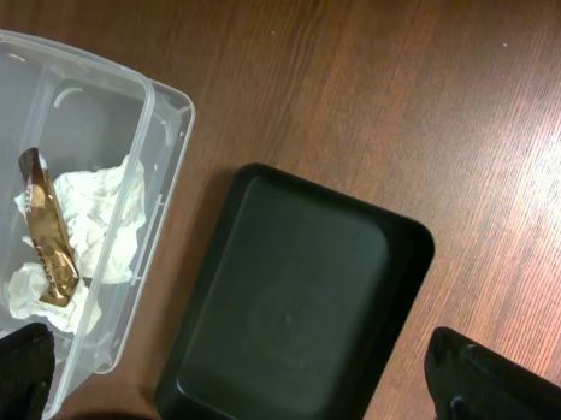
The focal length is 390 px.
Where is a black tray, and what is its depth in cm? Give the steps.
Position in the image: (317, 261)
Opposite edges: (195, 285), (388, 357)
Span in pixels = √((388 − 195)² + (357 − 285)²) = 206 px
Real span ≈ 20.2 cm
Distance = focal length × real span ÷ span in pixels = 390 × 20.2 ÷ 206 = 38.2 cm
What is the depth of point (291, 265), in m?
0.390
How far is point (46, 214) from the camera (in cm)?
40.3
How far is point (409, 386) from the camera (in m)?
0.369
